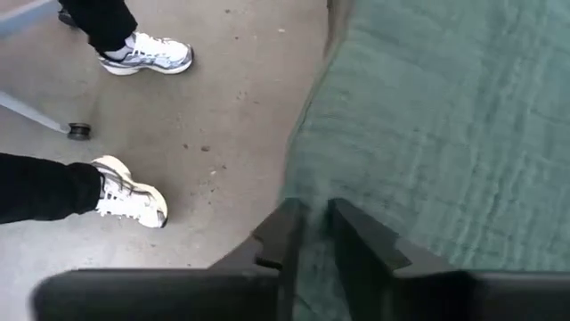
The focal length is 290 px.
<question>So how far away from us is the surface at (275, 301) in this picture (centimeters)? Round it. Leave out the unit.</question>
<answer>4</answer>
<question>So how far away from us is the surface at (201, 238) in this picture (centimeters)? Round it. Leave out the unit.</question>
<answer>73</answer>
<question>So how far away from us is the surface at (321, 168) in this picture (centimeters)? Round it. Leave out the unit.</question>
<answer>10</answer>
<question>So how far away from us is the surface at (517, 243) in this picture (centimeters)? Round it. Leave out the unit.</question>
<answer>11</answer>
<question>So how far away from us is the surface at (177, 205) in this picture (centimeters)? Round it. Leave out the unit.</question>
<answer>74</answer>
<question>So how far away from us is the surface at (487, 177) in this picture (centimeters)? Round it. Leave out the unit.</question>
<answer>11</answer>
